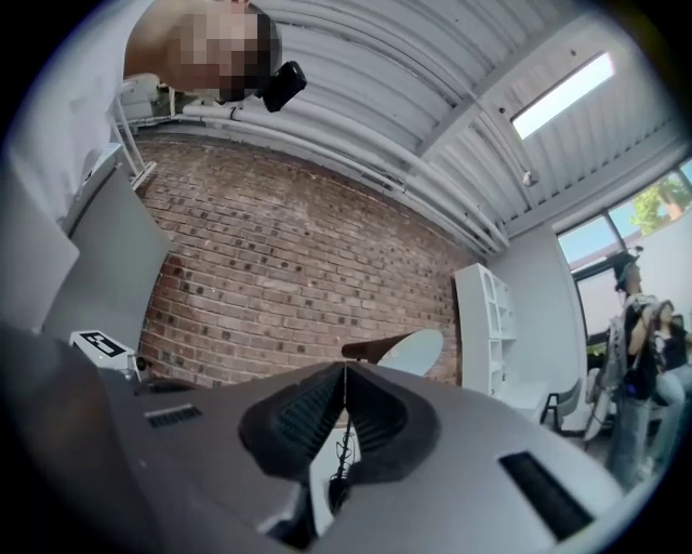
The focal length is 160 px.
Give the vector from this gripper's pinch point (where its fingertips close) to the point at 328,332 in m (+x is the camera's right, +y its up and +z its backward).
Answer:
(-0.093, -0.233, -0.735)

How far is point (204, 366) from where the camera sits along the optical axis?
1.789 ft

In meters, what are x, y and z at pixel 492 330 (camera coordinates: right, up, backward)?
(1.187, -0.421, -1.042)

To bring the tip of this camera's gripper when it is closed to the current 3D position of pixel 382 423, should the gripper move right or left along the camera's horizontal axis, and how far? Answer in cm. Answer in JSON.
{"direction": "right", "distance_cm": 2.6}

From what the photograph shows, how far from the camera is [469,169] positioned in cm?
131.7

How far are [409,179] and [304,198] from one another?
2.972ft

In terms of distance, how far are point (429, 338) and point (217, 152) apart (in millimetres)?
1661

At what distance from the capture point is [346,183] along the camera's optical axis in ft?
4.170

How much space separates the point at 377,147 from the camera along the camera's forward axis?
50.75 inches

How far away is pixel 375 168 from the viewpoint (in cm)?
122.1

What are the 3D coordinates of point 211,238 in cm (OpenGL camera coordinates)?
(-72.5, 21.6, -71.4)

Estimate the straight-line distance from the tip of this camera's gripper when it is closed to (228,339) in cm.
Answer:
78.3

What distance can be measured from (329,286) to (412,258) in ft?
2.590

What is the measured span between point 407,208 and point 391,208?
240mm

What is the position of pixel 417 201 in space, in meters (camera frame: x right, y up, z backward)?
(0.697, 0.760, -1.450)

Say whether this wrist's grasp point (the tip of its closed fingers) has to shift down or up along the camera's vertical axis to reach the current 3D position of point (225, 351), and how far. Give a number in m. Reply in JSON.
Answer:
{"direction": "down", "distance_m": 0.276}

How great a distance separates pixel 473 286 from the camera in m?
1.224

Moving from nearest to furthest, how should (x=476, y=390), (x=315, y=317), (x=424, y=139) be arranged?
(x=315, y=317) → (x=476, y=390) → (x=424, y=139)

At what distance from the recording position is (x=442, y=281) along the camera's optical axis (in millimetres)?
1409

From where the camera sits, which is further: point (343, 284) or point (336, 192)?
point (336, 192)

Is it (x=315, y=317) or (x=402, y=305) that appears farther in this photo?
(x=402, y=305)

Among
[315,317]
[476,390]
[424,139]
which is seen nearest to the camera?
[315,317]

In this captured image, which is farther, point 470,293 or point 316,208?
point 470,293

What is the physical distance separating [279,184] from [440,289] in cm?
155.3

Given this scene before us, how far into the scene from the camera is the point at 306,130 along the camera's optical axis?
2.998 ft

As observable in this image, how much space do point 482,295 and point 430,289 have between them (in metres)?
0.452

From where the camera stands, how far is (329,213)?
1088 millimetres
